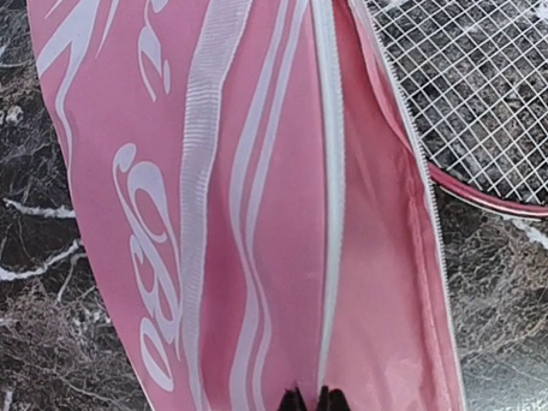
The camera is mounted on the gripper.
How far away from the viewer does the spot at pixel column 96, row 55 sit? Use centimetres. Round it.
approx. 21 centimetres
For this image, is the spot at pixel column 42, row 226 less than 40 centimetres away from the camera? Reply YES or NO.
YES
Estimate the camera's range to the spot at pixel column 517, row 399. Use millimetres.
approx. 170 millimetres
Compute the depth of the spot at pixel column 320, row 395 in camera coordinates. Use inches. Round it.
approx. 3 inches
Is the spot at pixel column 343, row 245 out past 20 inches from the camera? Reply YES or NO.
NO
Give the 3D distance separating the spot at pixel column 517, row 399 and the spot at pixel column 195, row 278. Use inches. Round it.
approx. 7 inches
